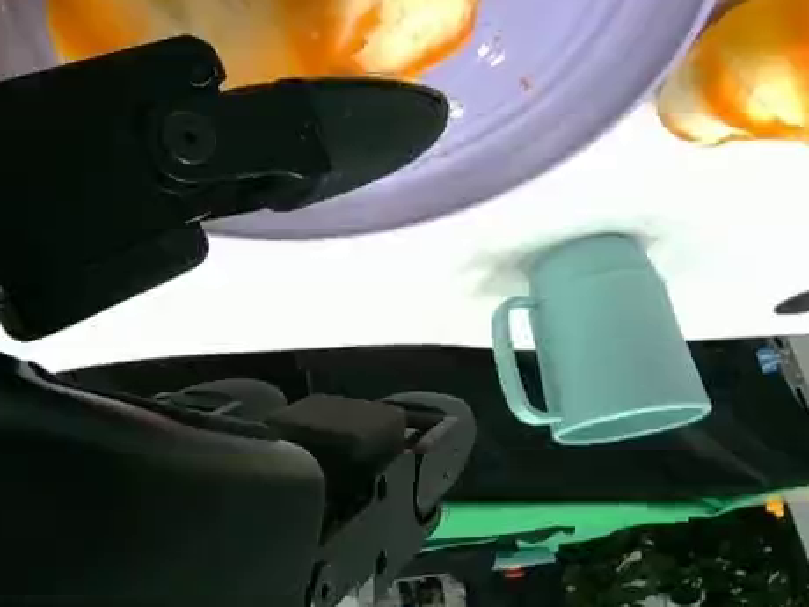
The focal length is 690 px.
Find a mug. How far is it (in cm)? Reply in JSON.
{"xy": [621, 380], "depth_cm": 32.0}
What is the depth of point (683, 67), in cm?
21.6
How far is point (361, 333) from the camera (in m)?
0.449
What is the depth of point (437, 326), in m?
0.455
